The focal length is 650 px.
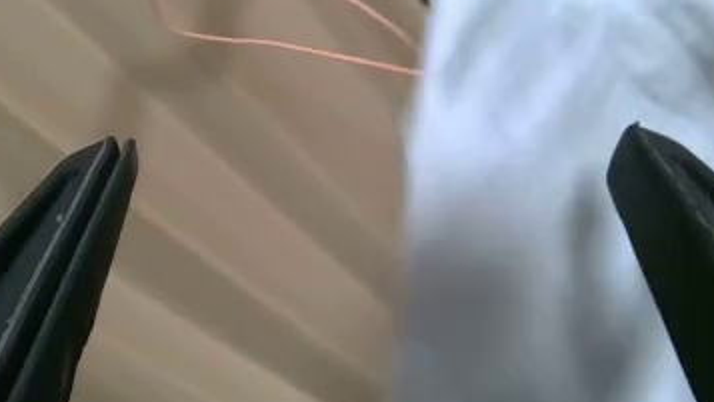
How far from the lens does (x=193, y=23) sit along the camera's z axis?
77.8 centimetres

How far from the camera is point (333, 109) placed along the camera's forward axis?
92.2 centimetres

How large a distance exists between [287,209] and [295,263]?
0.279 ft

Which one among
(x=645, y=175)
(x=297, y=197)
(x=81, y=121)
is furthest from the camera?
(x=297, y=197)

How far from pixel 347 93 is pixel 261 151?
156mm

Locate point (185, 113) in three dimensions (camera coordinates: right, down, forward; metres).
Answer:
(-0.208, -0.107, 0.783)

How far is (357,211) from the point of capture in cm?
99.6

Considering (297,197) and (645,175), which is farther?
(297,197)

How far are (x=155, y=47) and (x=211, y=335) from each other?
371 millimetres

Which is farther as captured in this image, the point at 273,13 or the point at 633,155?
the point at 273,13

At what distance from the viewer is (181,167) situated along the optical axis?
0.800m

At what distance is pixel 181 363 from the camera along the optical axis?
86.3cm

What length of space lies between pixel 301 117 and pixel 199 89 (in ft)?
0.511

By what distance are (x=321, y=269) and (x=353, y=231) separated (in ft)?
0.248

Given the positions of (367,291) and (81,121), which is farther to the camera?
(367,291)

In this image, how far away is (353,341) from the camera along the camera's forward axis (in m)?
1.048

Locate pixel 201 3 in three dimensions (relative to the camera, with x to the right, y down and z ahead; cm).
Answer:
(-18.8, -23.9, 77.8)

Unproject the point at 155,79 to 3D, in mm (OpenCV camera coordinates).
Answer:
(-235, -143, 752)

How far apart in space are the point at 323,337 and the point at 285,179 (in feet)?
0.876

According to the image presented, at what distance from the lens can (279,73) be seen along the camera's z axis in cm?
85.7

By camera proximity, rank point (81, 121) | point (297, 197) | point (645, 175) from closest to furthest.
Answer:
point (645, 175) < point (81, 121) < point (297, 197)

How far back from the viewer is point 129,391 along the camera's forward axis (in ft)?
2.712

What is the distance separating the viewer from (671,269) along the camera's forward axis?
14.9 cm
